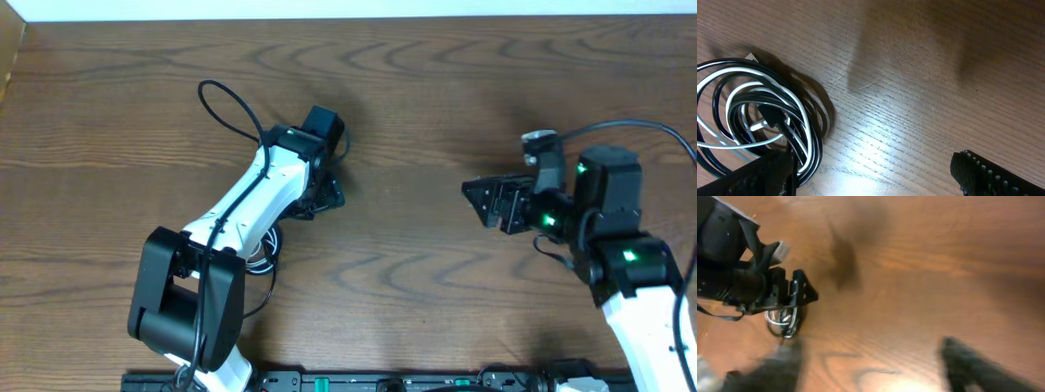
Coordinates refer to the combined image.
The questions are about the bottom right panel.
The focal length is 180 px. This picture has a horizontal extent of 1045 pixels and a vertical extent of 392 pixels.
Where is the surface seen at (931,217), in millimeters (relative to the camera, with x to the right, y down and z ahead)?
(119, -145, 333)

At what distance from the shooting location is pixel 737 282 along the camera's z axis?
23.8 cm

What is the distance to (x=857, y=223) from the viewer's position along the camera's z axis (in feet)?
1.437

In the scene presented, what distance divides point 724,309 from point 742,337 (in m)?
0.229

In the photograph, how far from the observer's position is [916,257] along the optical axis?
328 millimetres

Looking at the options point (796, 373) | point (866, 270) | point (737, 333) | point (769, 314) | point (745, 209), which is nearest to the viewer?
point (796, 373)

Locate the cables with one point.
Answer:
(783,324)

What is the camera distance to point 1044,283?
0.224 meters

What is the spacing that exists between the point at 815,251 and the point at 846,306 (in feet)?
0.695

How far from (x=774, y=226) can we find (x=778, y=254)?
46.8 centimetres

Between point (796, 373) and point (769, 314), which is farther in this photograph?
point (769, 314)

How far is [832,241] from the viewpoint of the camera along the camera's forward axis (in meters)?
0.471

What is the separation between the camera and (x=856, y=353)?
13.48 inches

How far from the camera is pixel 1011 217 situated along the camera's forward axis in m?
0.263

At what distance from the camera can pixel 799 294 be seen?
0.288 meters

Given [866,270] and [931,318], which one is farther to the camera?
[866,270]

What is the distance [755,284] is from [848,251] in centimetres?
22.4

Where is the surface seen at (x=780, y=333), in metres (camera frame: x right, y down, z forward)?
(-0.242, 0.111, 0.480)
